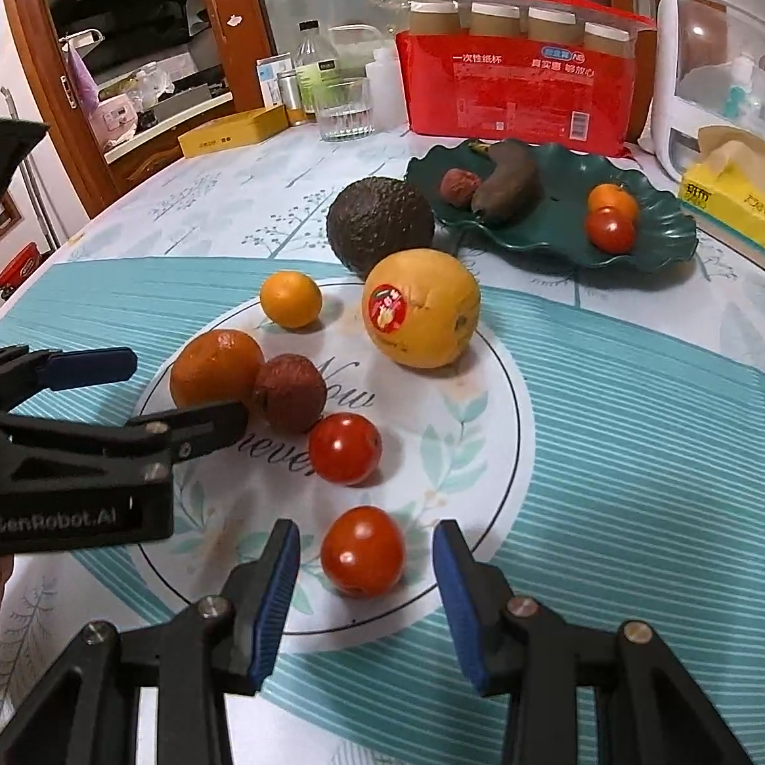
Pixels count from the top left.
If objects were handed over in order from the top of the image to the bottom, which of the red cherry tomato near column 343, row 440 or the avocado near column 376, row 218 would be handed over last? Answer: the red cherry tomato
Compared with the left side of the image, does the right side show more or less of the green leaf plate near column 551, row 230? Answer: more
